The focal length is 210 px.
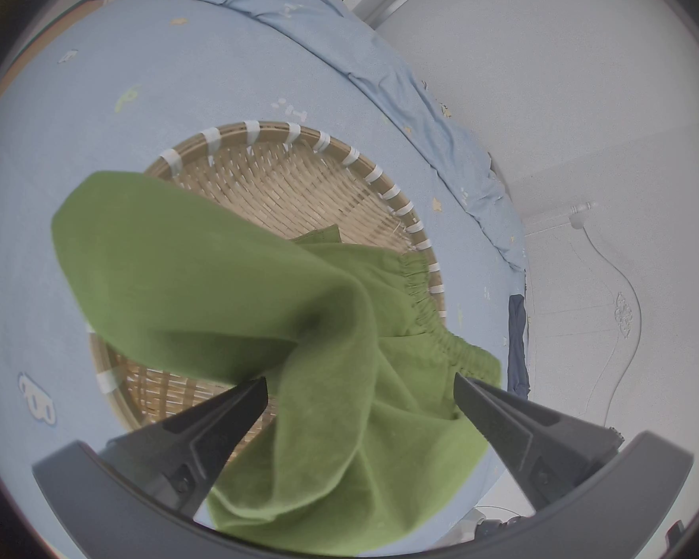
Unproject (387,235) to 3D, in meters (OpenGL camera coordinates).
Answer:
(0.037, 0.043, -0.194)

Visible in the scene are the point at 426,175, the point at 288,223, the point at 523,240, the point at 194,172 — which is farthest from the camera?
the point at 523,240

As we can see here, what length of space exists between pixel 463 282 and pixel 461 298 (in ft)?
0.147

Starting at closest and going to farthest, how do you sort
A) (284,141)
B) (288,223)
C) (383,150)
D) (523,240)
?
(284,141)
(288,223)
(383,150)
(523,240)

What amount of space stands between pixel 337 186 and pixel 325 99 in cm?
23.3

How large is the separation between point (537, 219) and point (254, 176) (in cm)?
164.4

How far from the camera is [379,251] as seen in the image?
0.169 meters

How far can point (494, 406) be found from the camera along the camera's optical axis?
0.192 feet

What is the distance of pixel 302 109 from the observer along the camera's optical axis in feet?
0.765

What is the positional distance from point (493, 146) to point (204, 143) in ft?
5.847

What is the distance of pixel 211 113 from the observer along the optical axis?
6.29 inches

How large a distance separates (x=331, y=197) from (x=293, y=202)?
3.3 centimetres

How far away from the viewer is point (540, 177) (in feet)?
3.698

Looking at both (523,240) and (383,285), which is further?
(523,240)

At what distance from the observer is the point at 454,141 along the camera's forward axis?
0.425m

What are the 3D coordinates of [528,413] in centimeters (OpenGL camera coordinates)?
(6.1, -4.7, -4.8)

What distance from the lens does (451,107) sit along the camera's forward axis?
0.991 metres

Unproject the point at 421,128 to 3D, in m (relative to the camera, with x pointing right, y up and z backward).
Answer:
(0.164, 0.352, -0.393)

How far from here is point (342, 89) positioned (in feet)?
0.964

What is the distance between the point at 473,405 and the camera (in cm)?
7.3

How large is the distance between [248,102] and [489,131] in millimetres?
1607

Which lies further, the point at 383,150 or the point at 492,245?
the point at 492,245

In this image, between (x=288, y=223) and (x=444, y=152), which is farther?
(x=444, y=152)
